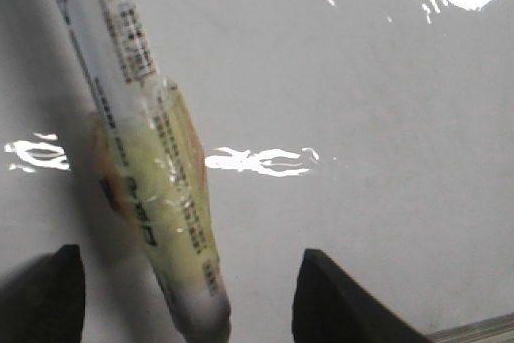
the marker at 144,151 alignment move from the gripper axis = left: 1 centimeter / up: 3 centimeters
range to the marker at 144,151 = 11 centimeters
